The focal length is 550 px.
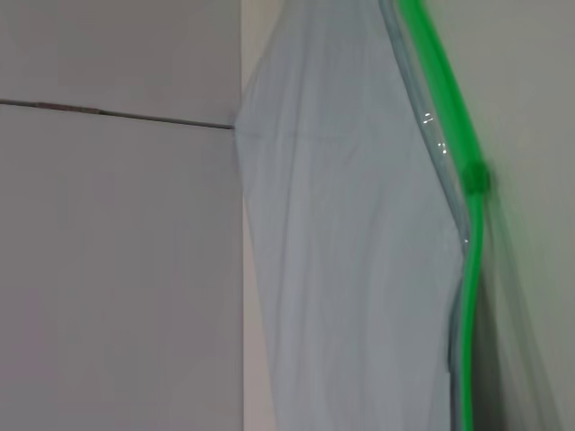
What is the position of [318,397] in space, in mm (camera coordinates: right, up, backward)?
(21, -100, -307)

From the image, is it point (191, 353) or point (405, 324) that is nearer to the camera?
point (405, 324)

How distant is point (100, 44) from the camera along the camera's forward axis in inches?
16.50

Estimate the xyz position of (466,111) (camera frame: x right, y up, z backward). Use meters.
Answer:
(0.068, 0.039, -0.203)

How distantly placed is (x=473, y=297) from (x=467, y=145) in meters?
0.06

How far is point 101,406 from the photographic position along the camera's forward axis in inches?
15.15

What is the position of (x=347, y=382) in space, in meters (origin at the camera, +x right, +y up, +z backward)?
(0.033, -0.083, -0.277)

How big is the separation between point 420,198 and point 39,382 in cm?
29.0

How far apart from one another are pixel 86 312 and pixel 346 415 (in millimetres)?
207

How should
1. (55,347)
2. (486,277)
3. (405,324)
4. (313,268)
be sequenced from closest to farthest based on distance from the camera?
(486,277) → (405,324) → (313,268) → (55,347)

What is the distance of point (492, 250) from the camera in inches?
7.41

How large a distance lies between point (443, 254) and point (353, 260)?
0.232 feet

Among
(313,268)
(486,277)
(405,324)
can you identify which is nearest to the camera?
(486,277)

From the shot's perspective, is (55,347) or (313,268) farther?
(55,347)

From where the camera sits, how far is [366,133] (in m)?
0.27

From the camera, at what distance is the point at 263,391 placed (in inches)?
15.39

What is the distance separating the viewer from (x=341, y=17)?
299mm

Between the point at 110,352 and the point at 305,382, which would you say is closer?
the point at 305,382

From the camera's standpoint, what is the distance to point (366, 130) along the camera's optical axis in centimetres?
26.9

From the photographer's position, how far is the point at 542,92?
171 mm

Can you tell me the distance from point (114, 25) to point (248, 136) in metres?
0.13

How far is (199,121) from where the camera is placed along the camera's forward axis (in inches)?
17.24

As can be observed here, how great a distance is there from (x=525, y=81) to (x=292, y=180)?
0.19 m
